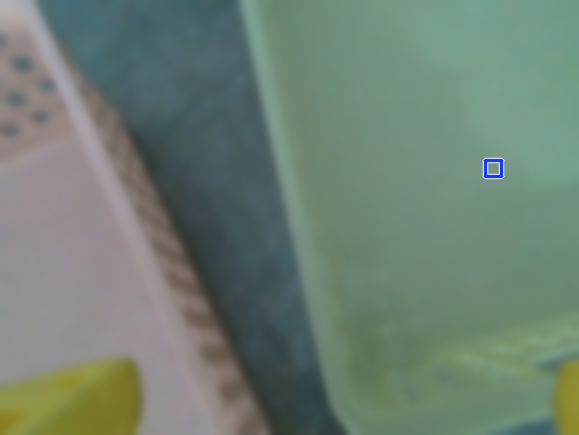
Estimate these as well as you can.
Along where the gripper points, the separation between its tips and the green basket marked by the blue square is 149 mm.
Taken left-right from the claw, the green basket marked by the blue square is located 74 mm right.
